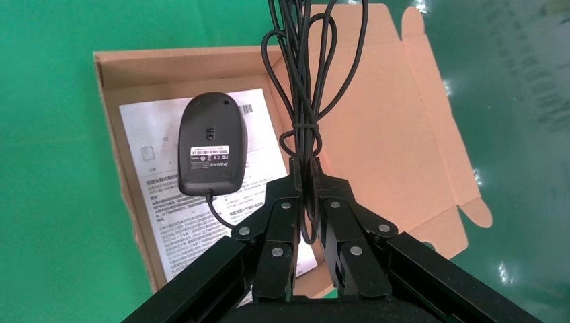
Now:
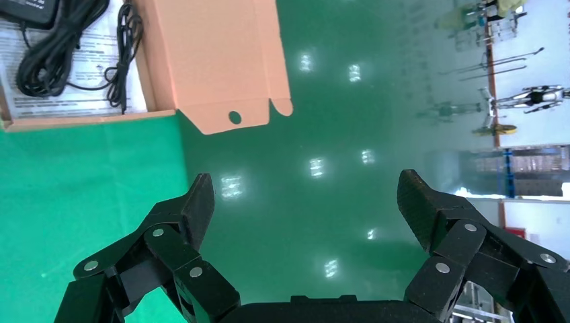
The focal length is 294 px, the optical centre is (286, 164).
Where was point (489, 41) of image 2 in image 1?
out of view
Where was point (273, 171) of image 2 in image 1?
hidden
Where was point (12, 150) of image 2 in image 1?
out of view
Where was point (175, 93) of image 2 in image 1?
hidden
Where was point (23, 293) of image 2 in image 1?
out of view
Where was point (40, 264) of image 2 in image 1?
out of view
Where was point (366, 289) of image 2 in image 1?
out of view
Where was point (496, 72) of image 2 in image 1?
out of view
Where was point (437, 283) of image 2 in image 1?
on the gripper
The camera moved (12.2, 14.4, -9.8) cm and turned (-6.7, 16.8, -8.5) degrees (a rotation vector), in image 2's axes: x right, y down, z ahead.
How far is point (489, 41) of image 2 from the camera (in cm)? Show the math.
Match in image 1: out of view, so can't triangulate
Depth ~ 437.6 cm
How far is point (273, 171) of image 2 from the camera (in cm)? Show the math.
Match in image 1: hidden, so can't triangulate
Depth ~ 64.1 cm
